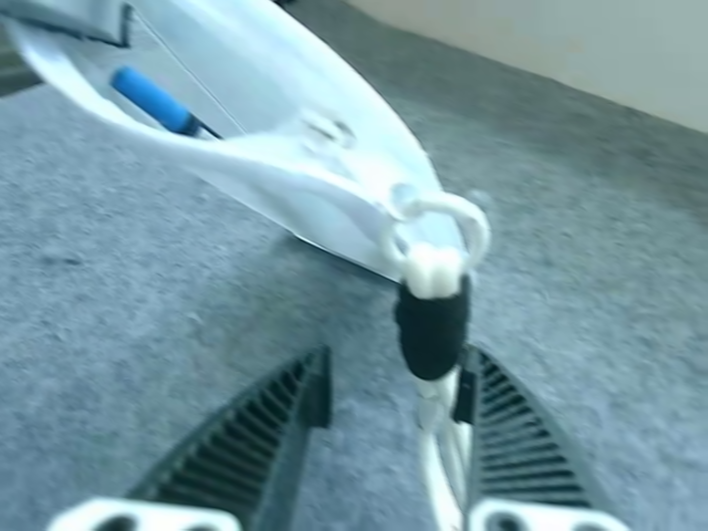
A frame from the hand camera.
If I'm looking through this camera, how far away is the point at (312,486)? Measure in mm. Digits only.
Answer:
213
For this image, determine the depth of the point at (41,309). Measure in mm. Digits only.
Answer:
293
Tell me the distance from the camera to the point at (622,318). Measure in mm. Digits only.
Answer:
269
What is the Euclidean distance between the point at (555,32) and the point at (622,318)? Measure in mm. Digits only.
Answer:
299
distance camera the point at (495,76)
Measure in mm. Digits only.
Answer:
476
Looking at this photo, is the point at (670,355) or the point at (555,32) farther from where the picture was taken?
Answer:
point at (555,32)
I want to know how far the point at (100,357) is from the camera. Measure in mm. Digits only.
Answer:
266
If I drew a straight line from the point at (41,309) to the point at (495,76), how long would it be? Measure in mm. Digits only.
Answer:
416
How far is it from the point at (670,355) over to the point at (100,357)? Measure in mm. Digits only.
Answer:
295
